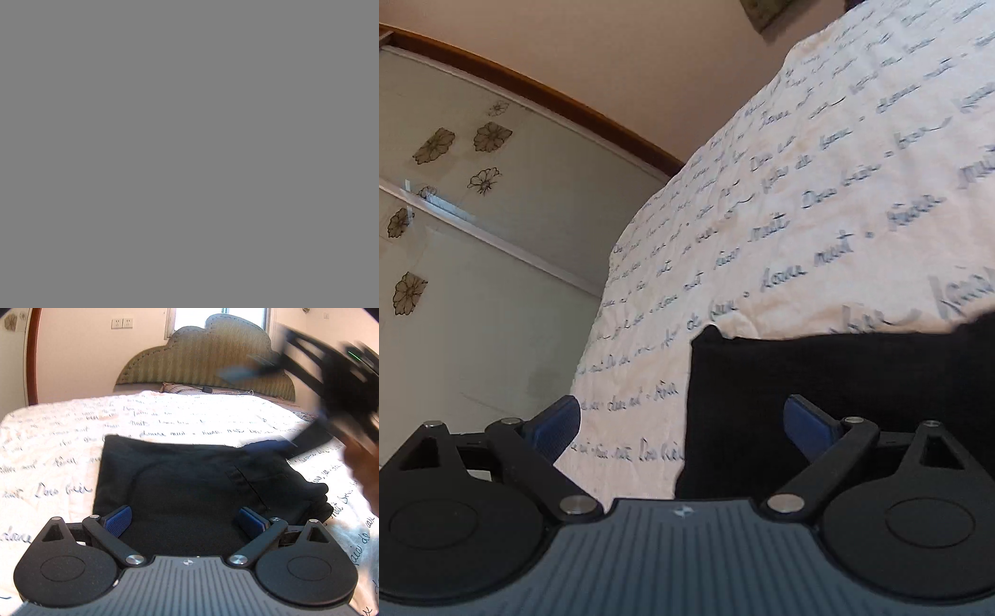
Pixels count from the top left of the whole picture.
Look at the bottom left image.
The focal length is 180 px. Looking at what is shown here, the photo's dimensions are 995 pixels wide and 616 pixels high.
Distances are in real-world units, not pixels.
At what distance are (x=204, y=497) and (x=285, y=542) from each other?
95 mm

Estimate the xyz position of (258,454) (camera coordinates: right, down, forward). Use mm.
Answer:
(102, -18, 239)

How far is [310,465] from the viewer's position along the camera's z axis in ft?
0.941

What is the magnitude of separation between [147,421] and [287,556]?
1.204 feet

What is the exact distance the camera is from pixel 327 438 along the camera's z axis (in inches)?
4.58

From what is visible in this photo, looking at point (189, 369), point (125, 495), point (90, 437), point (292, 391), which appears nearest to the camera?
point (125, 495)

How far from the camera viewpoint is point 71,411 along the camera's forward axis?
0.421 m

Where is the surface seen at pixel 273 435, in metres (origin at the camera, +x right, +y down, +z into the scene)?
(0.213, -0.079, 0.396)

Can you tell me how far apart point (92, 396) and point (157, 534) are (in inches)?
57.37

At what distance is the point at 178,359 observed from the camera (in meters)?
1.260

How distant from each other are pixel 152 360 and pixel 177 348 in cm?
23.3

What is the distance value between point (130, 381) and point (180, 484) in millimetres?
1331

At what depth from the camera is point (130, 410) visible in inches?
17.01

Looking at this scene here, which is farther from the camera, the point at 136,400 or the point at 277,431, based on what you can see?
the point at 136,400

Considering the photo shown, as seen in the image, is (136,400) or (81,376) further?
(81,376)

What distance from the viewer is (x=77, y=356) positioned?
3.212 ft

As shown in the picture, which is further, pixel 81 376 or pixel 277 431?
pixel 81 376

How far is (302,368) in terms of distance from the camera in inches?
4.46

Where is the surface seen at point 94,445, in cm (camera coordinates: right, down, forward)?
(-15.3, -3.6, 26.1)

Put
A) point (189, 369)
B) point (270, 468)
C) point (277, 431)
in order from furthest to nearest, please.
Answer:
point (189, 369)
point (277, 431)
point (270, 468)

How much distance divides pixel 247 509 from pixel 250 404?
0.694 meters

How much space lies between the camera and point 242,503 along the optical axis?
0.541 ft

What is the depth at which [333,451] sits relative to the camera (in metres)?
0.383
